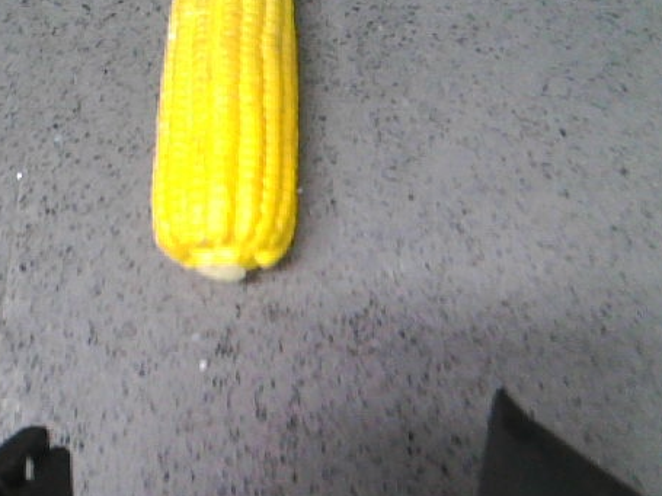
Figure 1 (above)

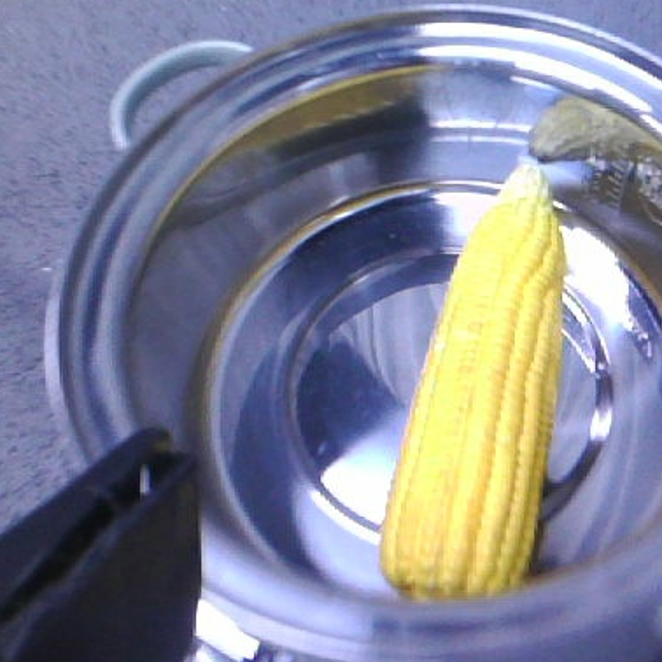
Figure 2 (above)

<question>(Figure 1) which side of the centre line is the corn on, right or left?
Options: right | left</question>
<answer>left</answer>
